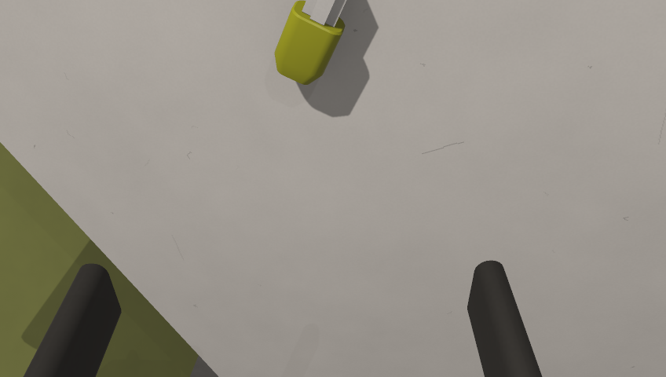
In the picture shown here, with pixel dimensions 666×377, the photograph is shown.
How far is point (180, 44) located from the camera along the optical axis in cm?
20.4

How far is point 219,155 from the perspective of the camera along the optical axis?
0.23 m

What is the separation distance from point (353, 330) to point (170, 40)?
0.573 ft

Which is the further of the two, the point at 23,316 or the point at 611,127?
the point at 23,316

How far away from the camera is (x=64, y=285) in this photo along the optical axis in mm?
666

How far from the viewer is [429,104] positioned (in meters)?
0.20

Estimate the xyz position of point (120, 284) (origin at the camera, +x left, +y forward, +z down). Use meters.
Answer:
(0.288, 0.746, 0.130)

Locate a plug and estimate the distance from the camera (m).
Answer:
[309, 39], 0.180 m

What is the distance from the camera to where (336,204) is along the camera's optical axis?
9.50 inches

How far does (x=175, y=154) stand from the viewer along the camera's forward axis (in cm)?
23.8

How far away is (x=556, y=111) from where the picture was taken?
0.20m

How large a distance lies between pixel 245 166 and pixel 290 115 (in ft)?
0.11

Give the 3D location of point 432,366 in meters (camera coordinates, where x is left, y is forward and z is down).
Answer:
(-0.055, 0.304, 0.098)

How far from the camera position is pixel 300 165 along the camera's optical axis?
0.23 m

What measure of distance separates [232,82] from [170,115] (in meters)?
0.03

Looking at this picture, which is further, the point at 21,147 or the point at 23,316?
the point at 23,316

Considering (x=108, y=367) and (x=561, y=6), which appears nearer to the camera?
(x=561, y=6)

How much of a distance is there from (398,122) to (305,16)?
0.183 feet
